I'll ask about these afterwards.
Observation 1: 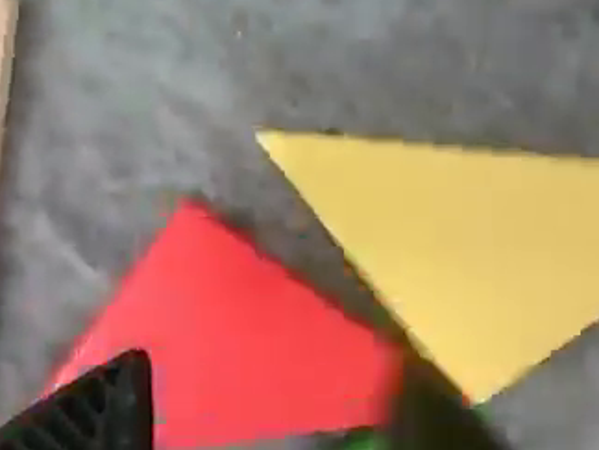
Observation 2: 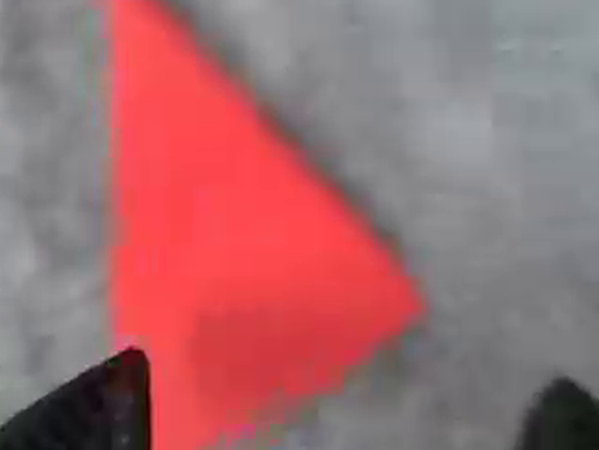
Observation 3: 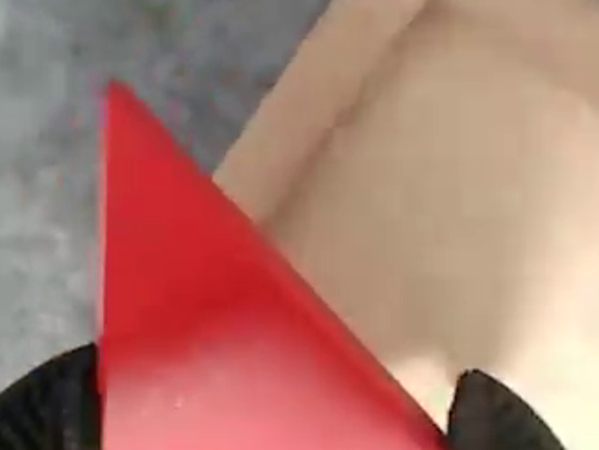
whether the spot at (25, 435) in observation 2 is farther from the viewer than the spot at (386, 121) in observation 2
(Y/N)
N

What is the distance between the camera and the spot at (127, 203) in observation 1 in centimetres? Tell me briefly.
Maybe 16.1cm.

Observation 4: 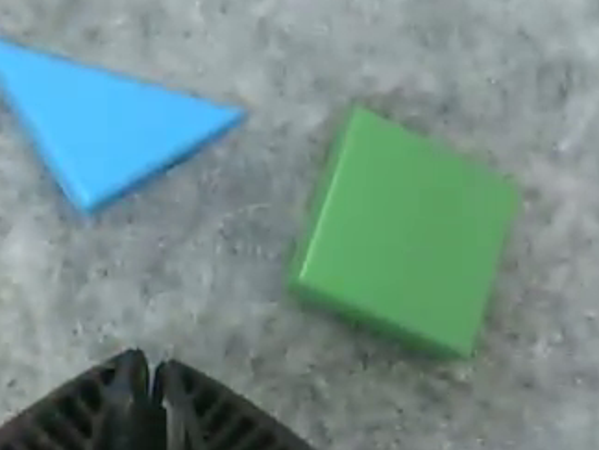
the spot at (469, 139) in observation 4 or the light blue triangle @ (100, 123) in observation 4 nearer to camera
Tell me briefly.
Closer: the light blue triangle @ (100, 123) in observation 4

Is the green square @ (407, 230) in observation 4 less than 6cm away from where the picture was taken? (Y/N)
N

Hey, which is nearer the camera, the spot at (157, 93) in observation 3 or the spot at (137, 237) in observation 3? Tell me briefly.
Looks like the spot at (137, 237) in observation 3.

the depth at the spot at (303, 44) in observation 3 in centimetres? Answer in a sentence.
It's 11.3cm away.

